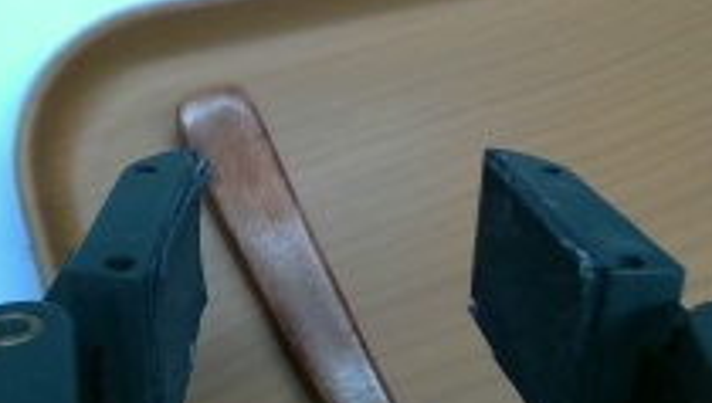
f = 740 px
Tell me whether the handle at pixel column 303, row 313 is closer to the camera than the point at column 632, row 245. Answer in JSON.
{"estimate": false}
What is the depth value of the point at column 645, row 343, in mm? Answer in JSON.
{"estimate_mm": 81}
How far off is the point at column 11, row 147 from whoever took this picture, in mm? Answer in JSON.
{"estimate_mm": 138}
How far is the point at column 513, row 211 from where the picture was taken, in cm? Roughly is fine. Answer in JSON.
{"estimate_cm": 10}
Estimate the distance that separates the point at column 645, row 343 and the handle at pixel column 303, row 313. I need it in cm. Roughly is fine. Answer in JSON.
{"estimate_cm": 7}
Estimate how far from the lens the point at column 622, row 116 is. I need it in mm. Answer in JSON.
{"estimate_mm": 181}
